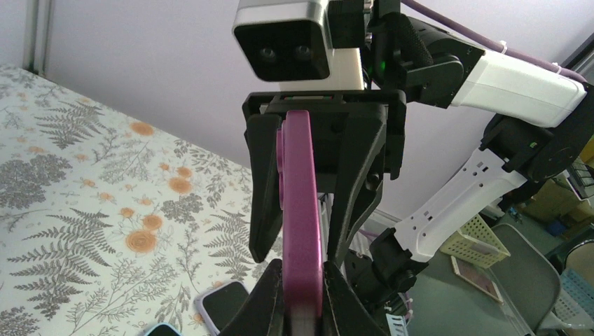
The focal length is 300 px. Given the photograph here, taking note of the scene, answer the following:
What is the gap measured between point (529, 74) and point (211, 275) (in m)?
0.47

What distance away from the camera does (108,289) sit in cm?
36.8

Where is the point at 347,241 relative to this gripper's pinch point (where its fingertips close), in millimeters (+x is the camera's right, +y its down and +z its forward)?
(24, 4, 61)

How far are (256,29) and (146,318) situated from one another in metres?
0.38

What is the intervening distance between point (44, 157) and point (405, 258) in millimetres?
588

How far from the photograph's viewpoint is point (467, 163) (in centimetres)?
44.5

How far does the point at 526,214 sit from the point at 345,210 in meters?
5.61

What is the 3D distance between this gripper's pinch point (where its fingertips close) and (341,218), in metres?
0.05

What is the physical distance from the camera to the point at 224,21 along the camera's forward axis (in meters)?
0.61

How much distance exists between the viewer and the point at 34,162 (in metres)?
0.45

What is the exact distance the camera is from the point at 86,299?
13.71 inches

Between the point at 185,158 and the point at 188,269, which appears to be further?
the point at 185,158

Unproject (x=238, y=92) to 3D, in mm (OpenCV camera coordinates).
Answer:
(-136, -171, 690)

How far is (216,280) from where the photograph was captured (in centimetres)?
45.3

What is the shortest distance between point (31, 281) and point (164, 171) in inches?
10.64

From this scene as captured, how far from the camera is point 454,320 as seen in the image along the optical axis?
66.1 centimetres

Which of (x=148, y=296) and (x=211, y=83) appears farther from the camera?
(x=211, y=83)

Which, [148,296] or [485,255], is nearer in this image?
[148,296]

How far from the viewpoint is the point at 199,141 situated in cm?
74.9

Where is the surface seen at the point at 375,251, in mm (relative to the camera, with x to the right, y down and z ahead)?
(135, 148, 531)

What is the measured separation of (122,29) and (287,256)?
2.355 feet

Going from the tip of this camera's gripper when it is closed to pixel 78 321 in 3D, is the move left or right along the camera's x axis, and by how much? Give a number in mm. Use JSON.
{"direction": "left", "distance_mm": 243}

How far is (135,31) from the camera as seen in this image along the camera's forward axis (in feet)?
2.03

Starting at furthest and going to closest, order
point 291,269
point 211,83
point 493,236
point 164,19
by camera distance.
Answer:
point 493,236
point 211,83
point 164,19
point 291,269

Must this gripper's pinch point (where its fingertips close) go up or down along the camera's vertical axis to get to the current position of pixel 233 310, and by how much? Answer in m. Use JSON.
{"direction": "down", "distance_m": 0.163}

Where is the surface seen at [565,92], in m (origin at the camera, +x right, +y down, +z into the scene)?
(0.289, -0.081, 0.325)

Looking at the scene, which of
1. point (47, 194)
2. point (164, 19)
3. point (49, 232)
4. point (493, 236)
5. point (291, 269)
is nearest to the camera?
point (291, 269)
